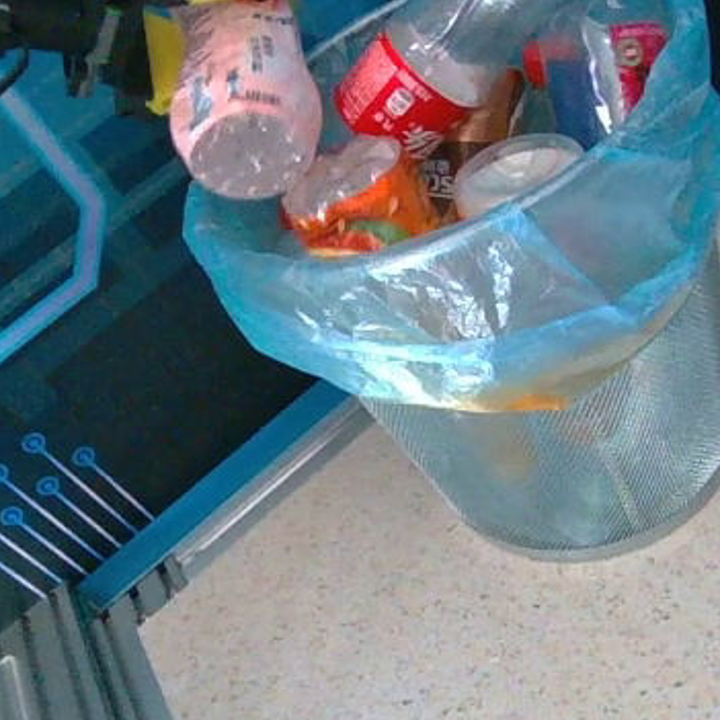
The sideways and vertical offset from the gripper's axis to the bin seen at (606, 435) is 12.2 cm right and 16.2 cm down.
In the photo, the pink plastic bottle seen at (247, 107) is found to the left of the gripper.
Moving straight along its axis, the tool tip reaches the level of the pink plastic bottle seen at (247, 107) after 28.2 cm.
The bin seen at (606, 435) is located 34.1 cm from the end effector's fingertips.
